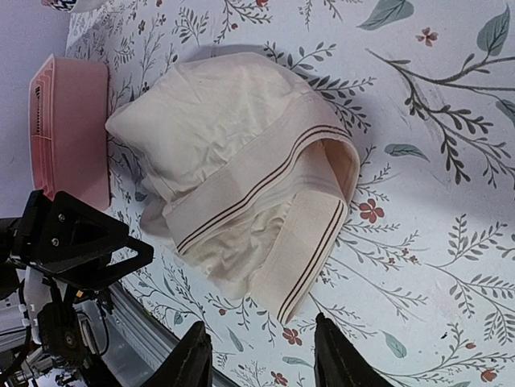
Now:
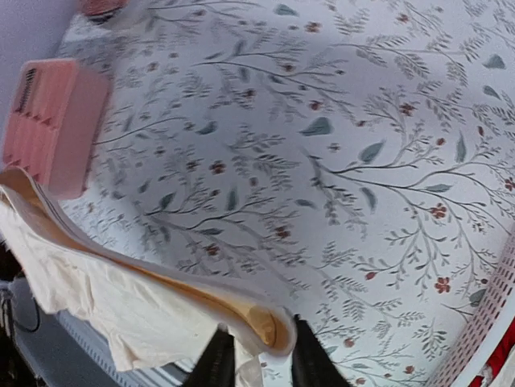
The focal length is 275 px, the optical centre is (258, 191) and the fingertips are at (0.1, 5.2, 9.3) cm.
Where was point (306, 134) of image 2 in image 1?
[372, 27]
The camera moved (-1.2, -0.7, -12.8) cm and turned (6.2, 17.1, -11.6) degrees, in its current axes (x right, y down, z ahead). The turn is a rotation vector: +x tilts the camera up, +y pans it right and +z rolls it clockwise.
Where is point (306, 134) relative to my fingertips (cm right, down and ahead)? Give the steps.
Same point in image 1: (372, 27)
Lens distortion: too large to triangulate
Depth by eye ≈ 27.9 cm
Right of the camera = (x − centre x) × depth ÷ focal length = (306 − 258) × 27.9 ÷ 275 = 4.9 cm
Down from the camera = (y − centre y) × depth ÷ focal length = (134 − 191) × 27.9 ÷ 275 = -5.8 cm
Offset = (right, down, depth) − fingertips = (4.9, -5.8, 27.9) − (0.1, 5.2, 9.3) = (4.8, -11.0, 18.6) cm
Is that point where the fingertips would close? no
